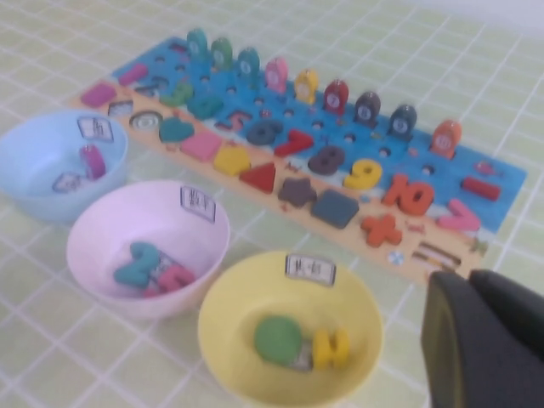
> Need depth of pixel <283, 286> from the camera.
15.5in.
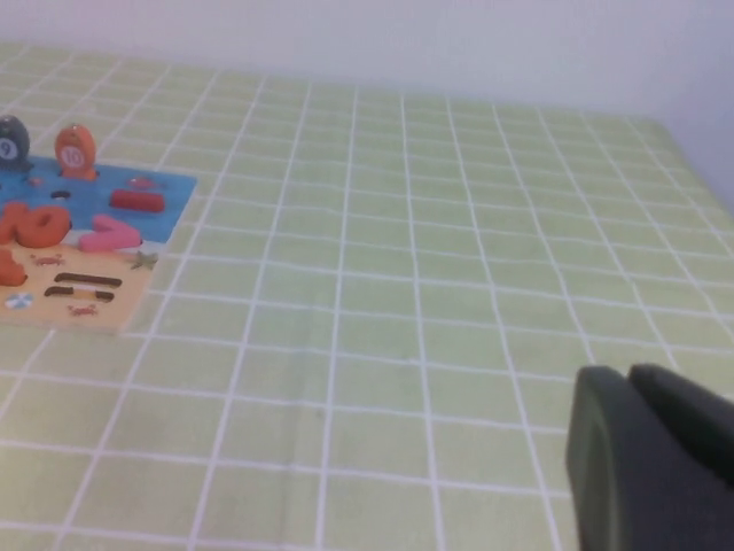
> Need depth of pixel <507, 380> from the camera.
14.4in.
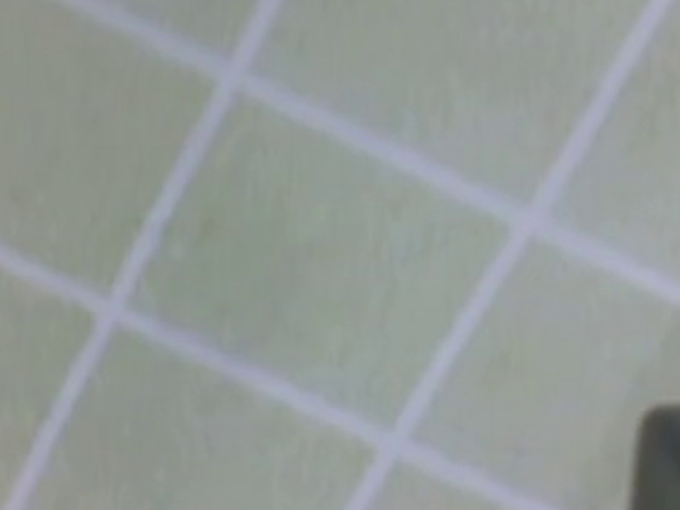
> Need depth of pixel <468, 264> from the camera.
8.9in.
